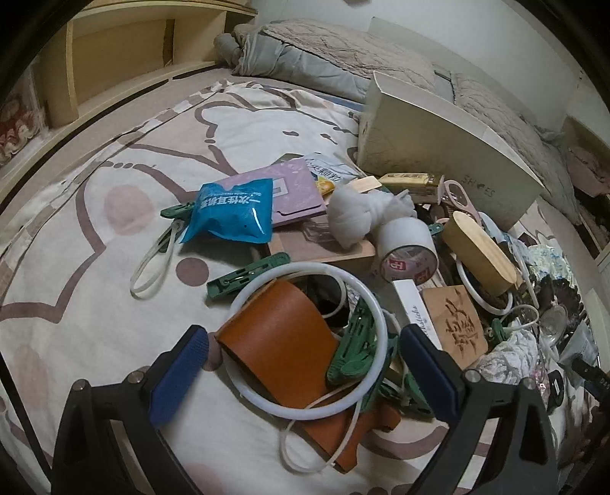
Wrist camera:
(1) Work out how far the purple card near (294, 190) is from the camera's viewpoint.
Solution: about 0.176 m
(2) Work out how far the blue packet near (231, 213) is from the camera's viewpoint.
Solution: about 0.150 m
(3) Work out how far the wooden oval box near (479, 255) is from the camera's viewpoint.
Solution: about 0.161 m
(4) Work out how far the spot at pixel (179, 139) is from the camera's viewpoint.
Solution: about 0.231 m
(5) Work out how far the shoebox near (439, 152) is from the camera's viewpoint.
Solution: about 0.240 m
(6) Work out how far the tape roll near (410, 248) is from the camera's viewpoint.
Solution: about 0.135 m
